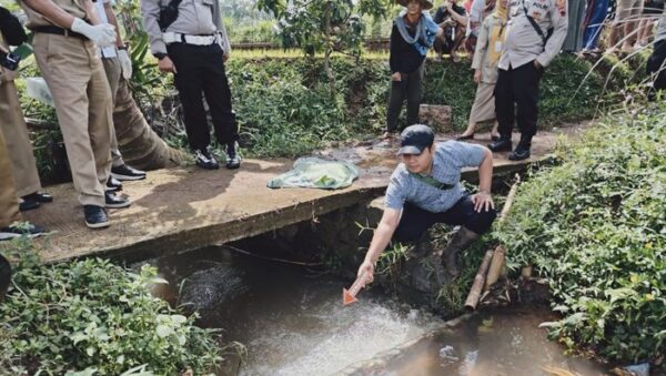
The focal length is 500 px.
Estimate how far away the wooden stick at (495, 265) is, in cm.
380.7
